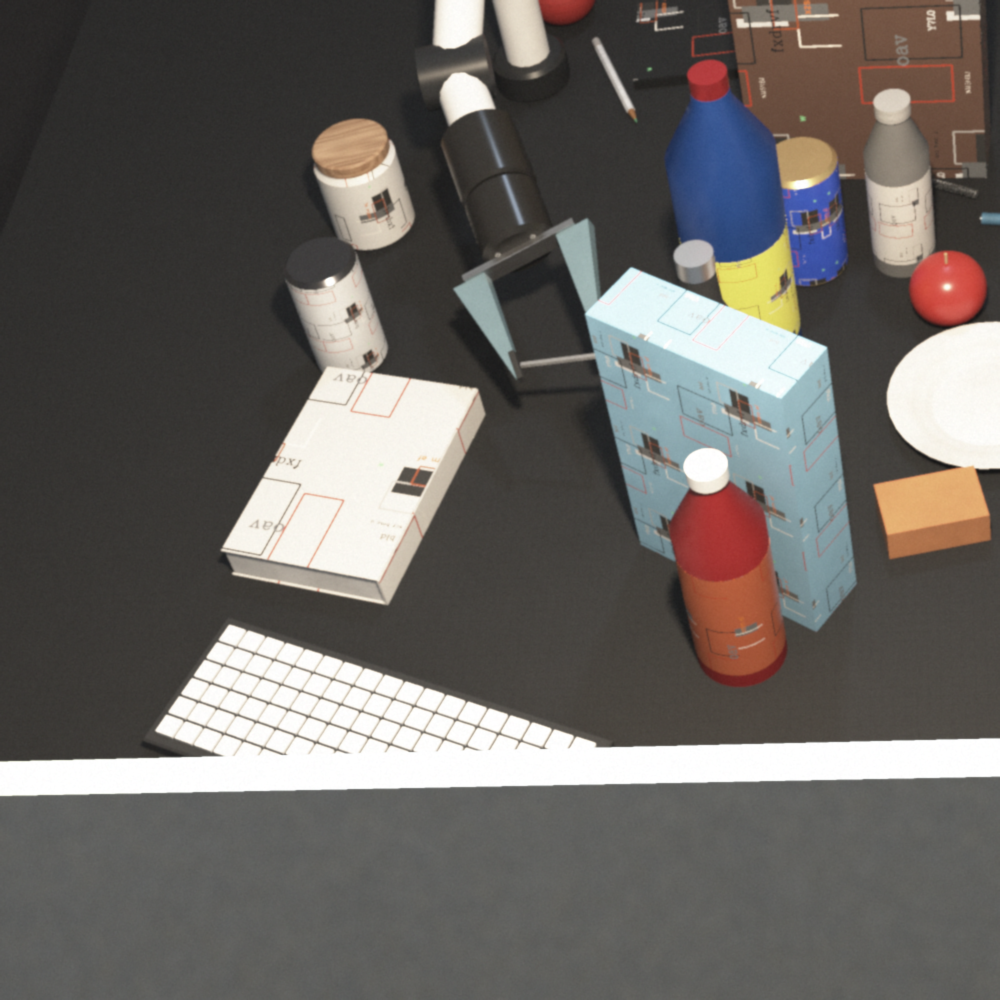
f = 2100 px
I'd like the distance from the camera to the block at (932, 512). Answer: about 163 cm
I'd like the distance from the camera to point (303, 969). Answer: about 119 cm
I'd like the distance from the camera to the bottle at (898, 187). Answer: about 177 cm
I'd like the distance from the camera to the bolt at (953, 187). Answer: about 190 cm
